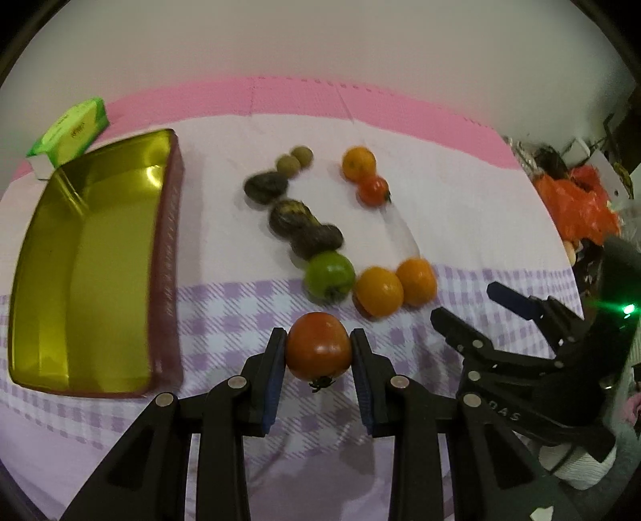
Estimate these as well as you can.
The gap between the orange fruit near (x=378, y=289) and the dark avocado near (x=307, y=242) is 3 cm.
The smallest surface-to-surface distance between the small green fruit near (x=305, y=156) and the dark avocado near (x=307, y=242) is 10 cm.
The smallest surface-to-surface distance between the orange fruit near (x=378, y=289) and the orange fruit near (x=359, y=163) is 11 cm.
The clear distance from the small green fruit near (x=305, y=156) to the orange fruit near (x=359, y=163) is 3 cm.
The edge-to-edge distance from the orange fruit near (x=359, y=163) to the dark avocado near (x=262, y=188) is 7 cm.
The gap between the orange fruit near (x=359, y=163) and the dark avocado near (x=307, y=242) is 9 cm.
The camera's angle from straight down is 30°.
